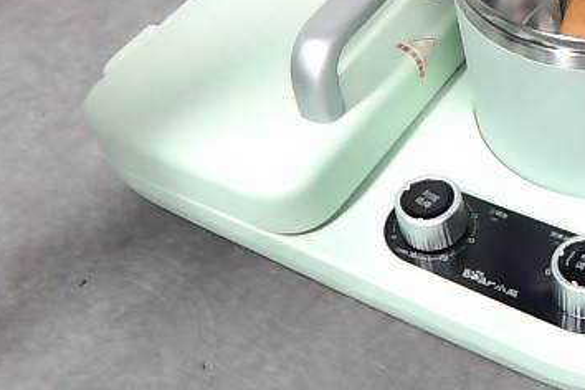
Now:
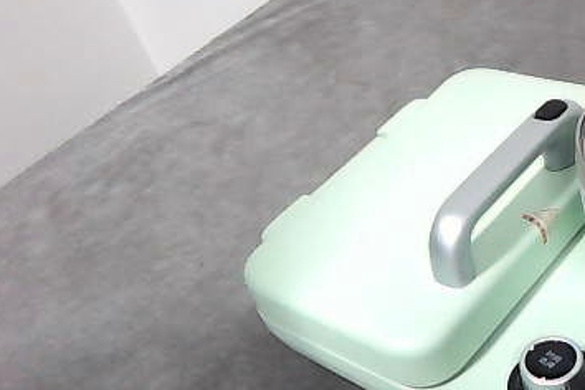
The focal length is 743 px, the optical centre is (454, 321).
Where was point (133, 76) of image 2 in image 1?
out of view
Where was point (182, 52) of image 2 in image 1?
out of view
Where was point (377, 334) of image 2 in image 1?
[239, 176]
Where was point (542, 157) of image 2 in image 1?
out of view
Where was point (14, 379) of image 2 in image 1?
out of view
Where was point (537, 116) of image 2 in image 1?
out of view
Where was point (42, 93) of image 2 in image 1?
out of view
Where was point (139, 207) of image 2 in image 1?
out of view
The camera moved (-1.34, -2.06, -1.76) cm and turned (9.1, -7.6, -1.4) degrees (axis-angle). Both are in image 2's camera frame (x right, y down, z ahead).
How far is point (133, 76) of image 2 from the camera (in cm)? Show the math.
In image 1: out of view, so can't triangulate
Estimated depth ≈ 153.9 cm
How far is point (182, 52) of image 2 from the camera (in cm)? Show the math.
In image 1: out of view, so can't triangulate
Estimated depth ≈ 147.2 cm
